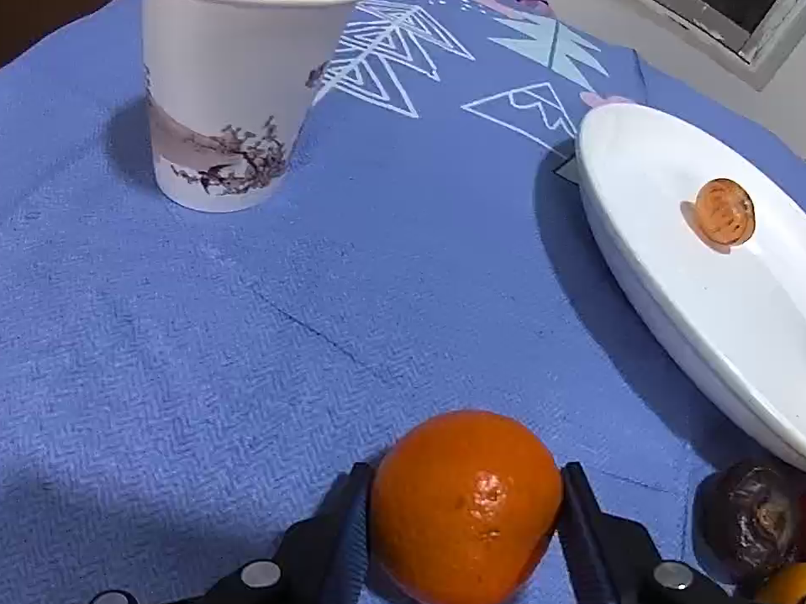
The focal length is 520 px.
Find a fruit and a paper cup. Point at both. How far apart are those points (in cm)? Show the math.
Fruit: at (466, 496), depth ≈ 9.6 cm
Paper cup: at (242, 14), depth ≈ 10.0 cm
Difference in the image plane ≈ 12.4 cm
Depth difference = 10.0 - 9.6 = 0.4 cm
Total distance = √(difference in the image plane² + depth difference²) = √(12.4² + 0.4²) = 12.4 cm
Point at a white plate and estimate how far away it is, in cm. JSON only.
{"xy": [750, 317], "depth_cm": 24.3}
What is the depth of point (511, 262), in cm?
20.1
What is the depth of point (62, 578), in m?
0.082
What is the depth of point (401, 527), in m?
0.098
